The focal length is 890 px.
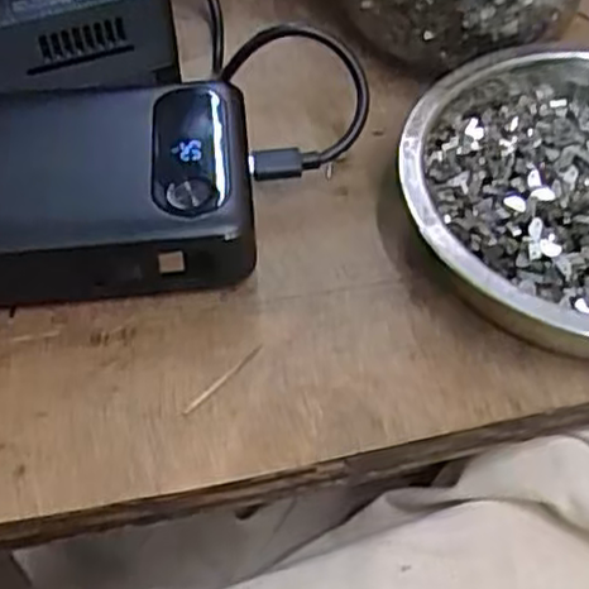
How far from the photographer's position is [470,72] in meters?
0.291

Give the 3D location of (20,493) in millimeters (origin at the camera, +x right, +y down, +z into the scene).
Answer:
(-68, 49, 232)

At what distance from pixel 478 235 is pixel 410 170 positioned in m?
0.030

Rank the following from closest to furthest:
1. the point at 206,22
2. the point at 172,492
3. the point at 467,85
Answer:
the point at 172,492, the point at 467,85, the point at 206,22

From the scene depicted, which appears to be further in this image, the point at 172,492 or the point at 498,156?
the point at 498,156

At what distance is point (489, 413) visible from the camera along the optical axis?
24.1 centimetres

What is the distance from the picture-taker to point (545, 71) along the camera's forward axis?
0.995ft

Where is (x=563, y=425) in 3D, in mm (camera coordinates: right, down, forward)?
(76, 37, 250)

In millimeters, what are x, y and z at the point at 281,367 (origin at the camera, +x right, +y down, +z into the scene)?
(-4, 20, 253)

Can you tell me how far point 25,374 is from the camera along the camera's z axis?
25.4 cm

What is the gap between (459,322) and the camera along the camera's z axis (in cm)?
26.0

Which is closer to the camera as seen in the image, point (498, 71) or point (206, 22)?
point (498, 71)

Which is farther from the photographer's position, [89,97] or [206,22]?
[206,22]

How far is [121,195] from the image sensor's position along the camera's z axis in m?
0.259

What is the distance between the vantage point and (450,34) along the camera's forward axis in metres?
0.299

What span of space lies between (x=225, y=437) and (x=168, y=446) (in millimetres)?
15

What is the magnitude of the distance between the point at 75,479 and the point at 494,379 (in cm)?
11.4

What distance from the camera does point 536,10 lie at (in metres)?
0.291

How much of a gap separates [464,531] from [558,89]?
156mm

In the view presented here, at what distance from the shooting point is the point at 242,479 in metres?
0.233

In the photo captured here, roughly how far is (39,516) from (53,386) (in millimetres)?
37

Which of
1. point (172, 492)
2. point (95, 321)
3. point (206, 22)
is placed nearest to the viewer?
point (172, 492)

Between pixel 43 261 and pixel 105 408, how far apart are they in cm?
4.4
